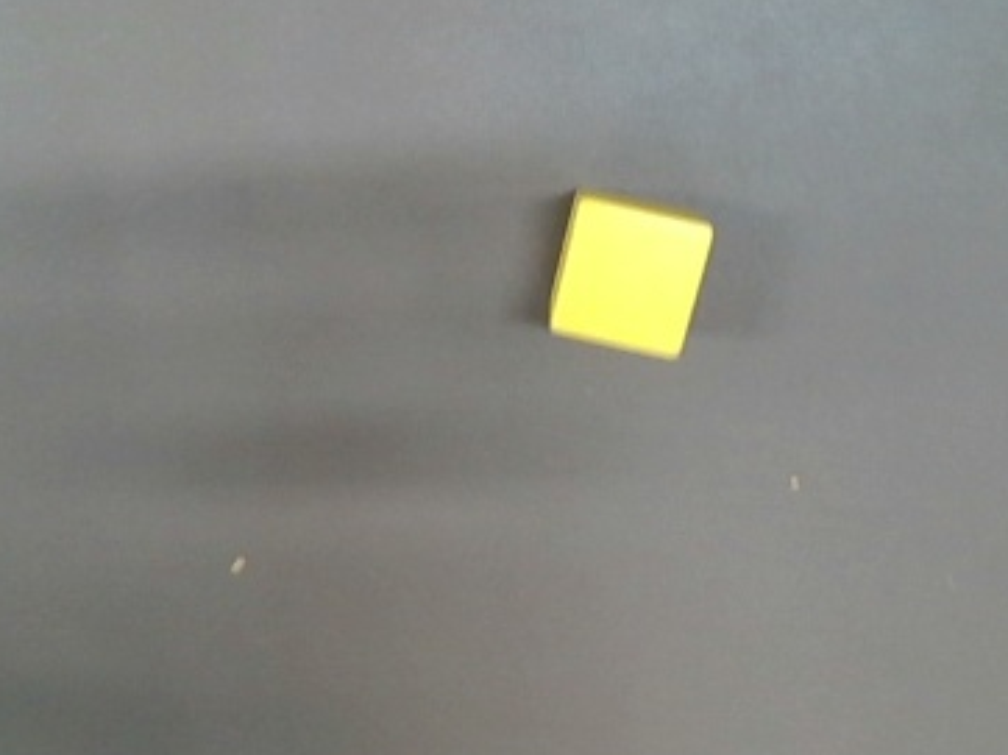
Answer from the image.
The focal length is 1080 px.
**I'm curious how wide the yellow block is.
A. 0.051 m B. 0.074 m C. 0.036 m D. 0.105 m**
A

**What's the range from the camera to the yellow block?
A. 0.696 m B. 0.390 m**
B

